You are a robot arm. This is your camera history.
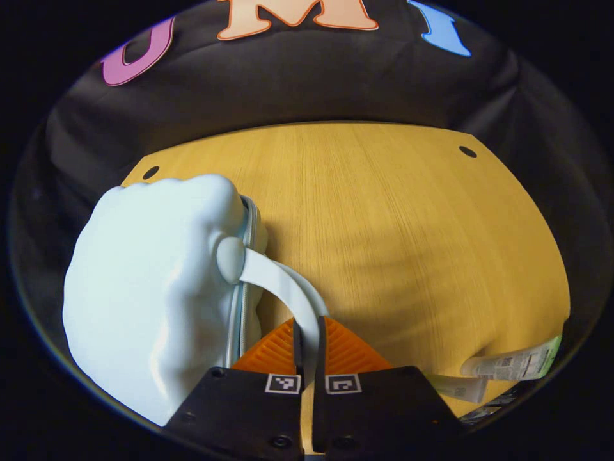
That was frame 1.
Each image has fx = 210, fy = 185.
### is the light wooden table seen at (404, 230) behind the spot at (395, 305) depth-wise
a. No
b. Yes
b.

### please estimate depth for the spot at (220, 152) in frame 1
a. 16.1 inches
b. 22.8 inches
a.

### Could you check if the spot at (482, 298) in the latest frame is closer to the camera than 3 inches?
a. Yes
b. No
b.

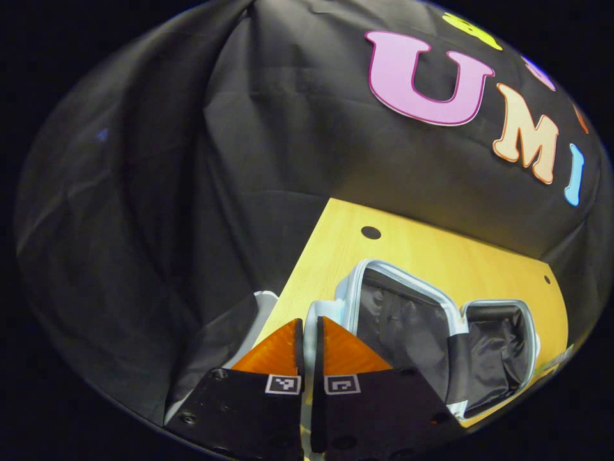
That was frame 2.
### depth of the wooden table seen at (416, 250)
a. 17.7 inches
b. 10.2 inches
a.

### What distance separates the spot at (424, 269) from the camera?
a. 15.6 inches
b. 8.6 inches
a.

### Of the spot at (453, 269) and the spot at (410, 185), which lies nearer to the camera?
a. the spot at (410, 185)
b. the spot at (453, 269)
b.

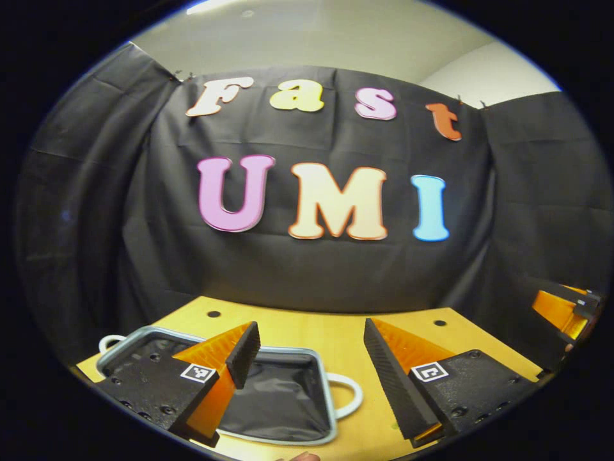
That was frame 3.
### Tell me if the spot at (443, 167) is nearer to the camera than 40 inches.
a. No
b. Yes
b.

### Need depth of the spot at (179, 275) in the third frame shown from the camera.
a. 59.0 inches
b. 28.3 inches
b.

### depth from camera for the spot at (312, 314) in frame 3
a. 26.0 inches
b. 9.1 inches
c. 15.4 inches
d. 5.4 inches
a.

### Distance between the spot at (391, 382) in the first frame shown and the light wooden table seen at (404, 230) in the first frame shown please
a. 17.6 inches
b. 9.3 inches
b.

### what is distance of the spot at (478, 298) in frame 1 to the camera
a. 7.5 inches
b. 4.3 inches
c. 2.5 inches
a.

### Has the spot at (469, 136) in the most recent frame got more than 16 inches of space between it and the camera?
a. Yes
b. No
a.

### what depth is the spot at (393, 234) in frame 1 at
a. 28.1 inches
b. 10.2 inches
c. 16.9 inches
b.

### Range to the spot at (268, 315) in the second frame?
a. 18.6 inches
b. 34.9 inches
b.

